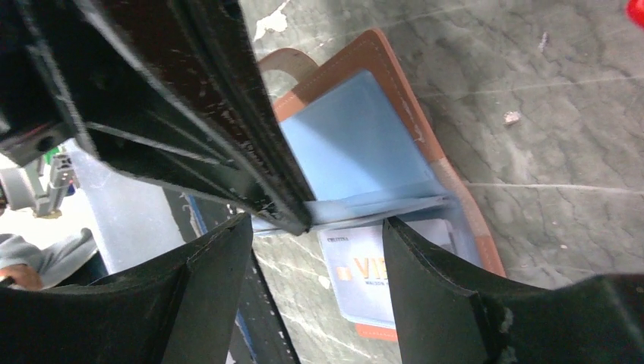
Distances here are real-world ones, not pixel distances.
dist the spot at pixel (462, 185) to the spot at pixel (546, 239)?
Answer:
40 millimetres.
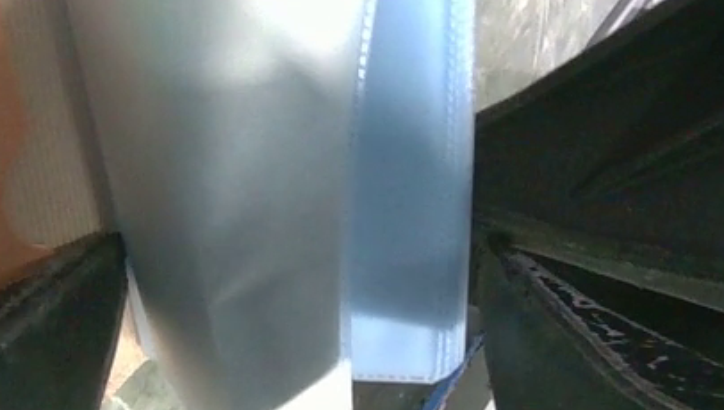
dist the spot at pixel (286, 401) to the spot at pixel (318, 223)?
Answer:
36 millimetres.
